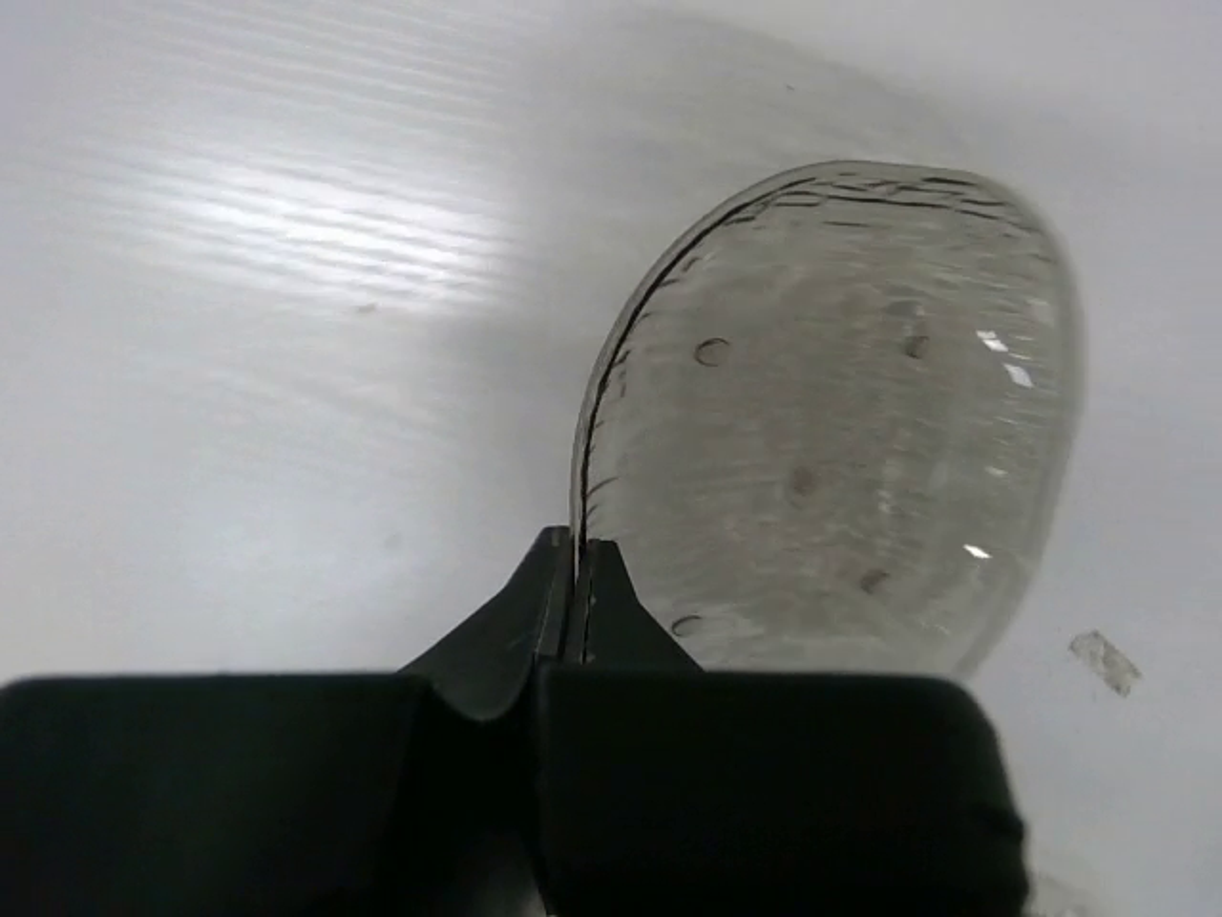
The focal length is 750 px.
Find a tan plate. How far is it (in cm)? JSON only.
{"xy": [829, 415], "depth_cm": 19.1}
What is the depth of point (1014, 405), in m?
0.20
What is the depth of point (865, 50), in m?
0.17
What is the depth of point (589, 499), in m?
0.19
